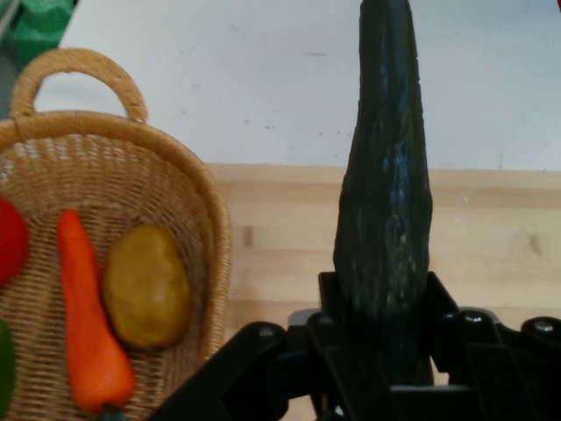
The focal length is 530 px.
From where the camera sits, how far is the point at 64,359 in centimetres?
39.2

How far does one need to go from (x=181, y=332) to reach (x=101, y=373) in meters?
0.058

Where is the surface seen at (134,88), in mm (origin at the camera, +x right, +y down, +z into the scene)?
(-114, -95, 415)

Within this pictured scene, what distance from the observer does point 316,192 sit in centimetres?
49.5

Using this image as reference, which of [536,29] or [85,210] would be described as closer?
[85,210]

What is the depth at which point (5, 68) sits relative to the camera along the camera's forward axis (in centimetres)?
80.4

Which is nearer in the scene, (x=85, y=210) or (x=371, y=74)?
(x=371, y=74)

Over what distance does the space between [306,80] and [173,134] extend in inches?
6.32

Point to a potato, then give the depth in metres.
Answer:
(146, 285), 0.363 metres

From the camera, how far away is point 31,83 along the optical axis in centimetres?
41.1

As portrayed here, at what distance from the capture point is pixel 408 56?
6.47 inches

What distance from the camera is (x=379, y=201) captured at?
158mm

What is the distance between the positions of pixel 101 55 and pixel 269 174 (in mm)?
180

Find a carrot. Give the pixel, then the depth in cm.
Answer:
(84, 324), 36.6 cm

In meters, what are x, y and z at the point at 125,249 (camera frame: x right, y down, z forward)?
(-0.111, 0.028, 0.380)

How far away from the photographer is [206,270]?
1.326ft

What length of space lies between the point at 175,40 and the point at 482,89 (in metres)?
0.351

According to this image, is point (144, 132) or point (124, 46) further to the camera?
point (124, 46)

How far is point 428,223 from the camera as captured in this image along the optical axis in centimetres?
16.2
